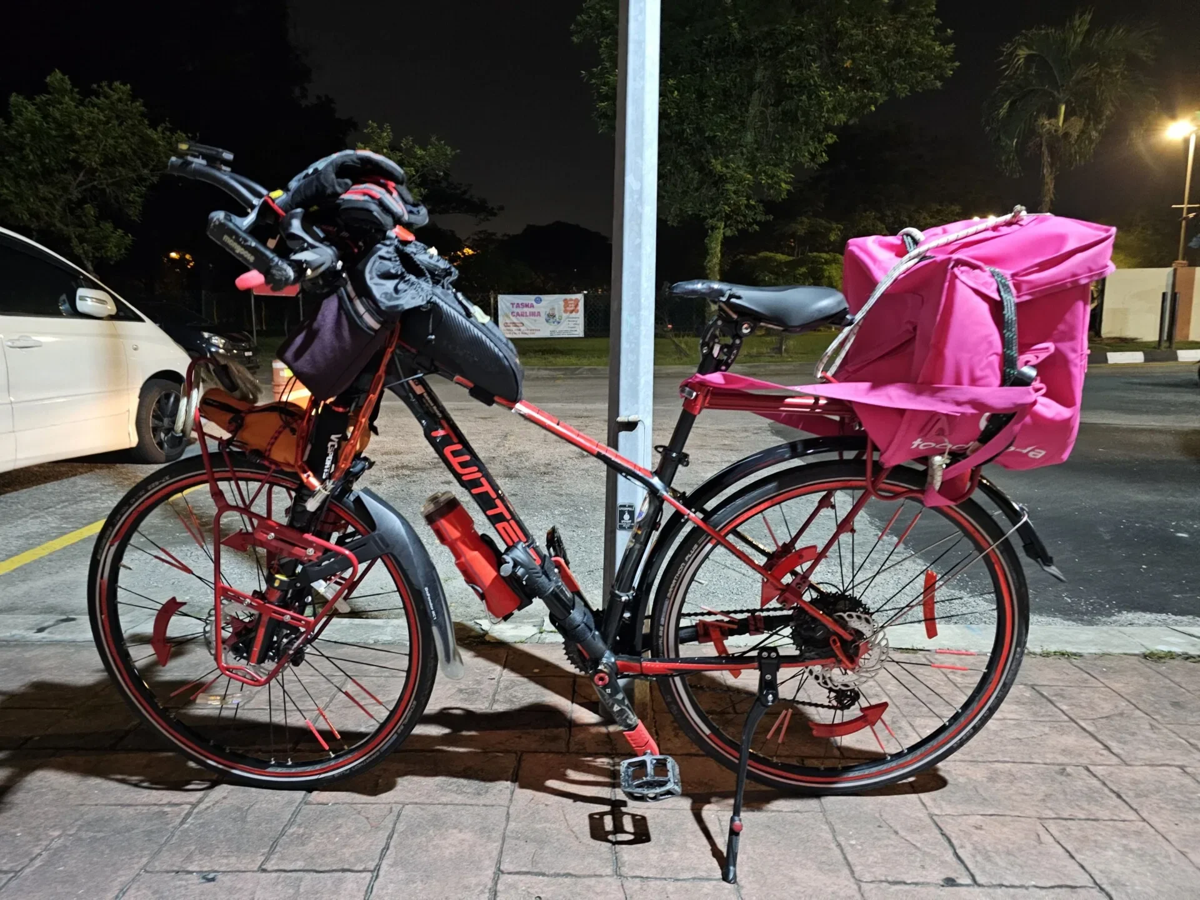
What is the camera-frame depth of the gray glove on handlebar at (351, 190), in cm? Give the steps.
Edges: (284, 191), (428, 219)
True size across the view ≈ 34.5 cm
Apparent size = sqrt((428 - 284)^2 + (219 - 191)^2) = 147 px
Focal length ≈ 840 px
Depth = focal length * true size / apparent size = 840 * 34.5 / 147 = 197.1 cm
